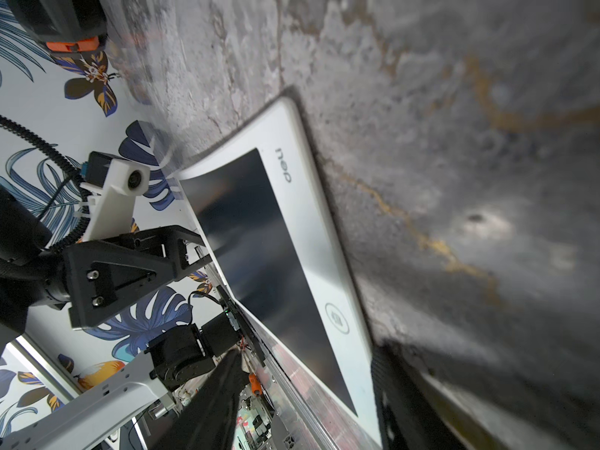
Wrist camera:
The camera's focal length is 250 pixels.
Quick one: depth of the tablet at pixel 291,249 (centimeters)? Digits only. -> 11.5
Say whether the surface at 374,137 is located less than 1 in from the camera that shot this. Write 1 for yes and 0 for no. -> 0
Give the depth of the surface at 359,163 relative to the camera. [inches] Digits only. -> 2.4
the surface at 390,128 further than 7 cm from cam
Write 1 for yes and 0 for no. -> 0
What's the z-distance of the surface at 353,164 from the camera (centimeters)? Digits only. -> 6.3
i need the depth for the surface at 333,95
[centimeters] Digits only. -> 6.0
